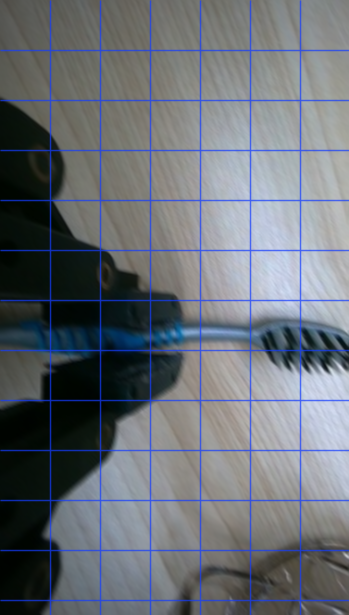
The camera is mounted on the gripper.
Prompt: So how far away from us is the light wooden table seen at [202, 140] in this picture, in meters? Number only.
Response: 0.113

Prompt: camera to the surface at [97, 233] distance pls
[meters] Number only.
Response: 0.111

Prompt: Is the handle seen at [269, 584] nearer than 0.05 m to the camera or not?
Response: no

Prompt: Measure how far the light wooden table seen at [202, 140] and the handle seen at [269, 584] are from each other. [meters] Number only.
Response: 0.148

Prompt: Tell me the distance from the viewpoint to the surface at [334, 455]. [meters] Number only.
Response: 0.114

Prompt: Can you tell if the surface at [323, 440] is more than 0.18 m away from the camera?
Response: no

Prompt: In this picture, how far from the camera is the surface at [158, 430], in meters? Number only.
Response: 0.112

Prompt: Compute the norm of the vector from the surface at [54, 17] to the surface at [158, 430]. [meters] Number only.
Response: 0.148

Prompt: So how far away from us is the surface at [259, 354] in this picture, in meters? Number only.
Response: 0.113

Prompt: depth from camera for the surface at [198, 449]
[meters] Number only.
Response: 0.112

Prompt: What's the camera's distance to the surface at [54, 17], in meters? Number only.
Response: 0.111

